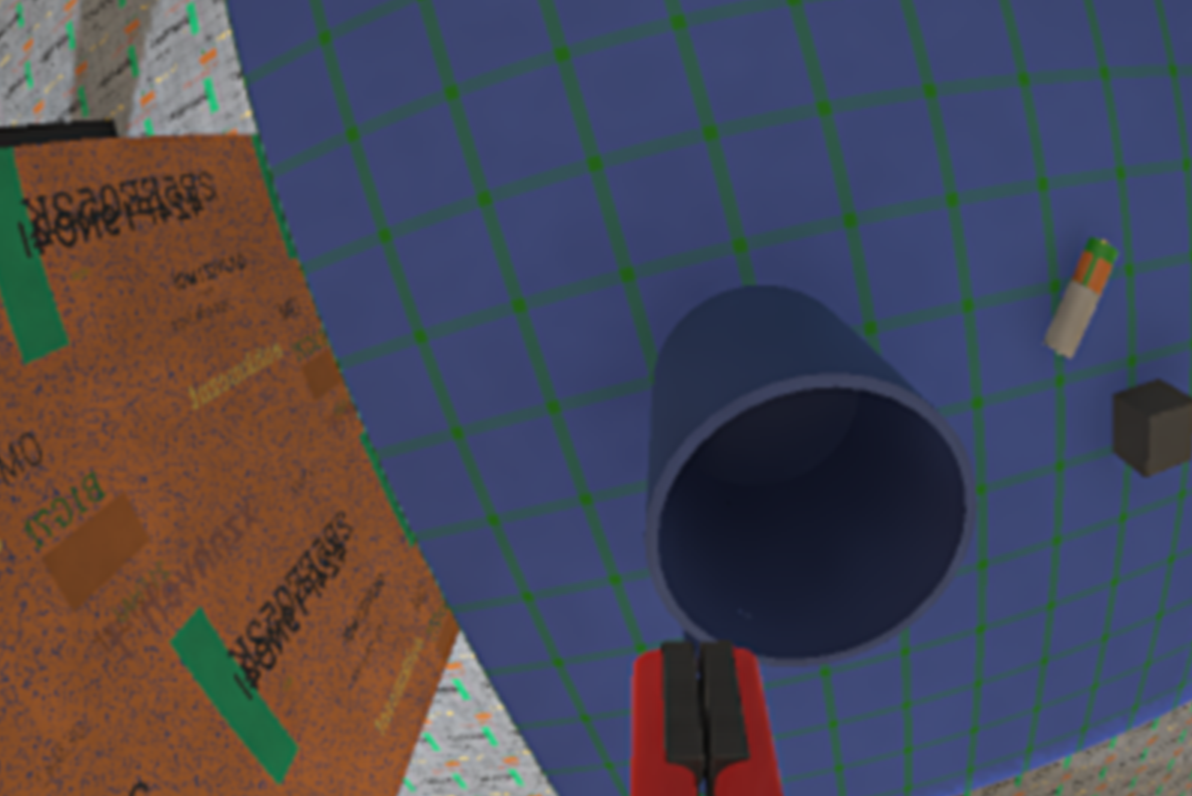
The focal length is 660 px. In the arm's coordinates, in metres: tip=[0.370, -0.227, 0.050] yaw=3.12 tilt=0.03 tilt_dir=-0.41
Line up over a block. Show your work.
Block: at (1154, 428)
Going straight down, the gripper lands at: (679, 411)
Offset right in the image ≈ 0.204 m
Offset up in the image ≈ 0.006 m, ignoring height (the point only appears below the landing spot because of the viewpoint)
Image right, in the arm's axes = (cos(yaw), sin(yaw)) = (cos(3.12), sin(3.12)) = (-1.000, 0.022)
Image up, in the arm's axes = (-sin(yaw), cos(yaw)) = (-0.022, -1.000)
Move = offset right × image right + offset up × image up = 0.204 × (-1.000, 0.022) + 0.006 × (-0.022, -1.000) = (-0.204, -0.002) m
New position = tip + move = (0.370, -0.227) + (-0.204, -0.002) = (0.166, -0.229) m
Distance to move = √((-0.204)² + (-0.002)²) = 0.204 m
Lined up before moving (within 0.02 m)? 0.204 ≥ 0.02, so no
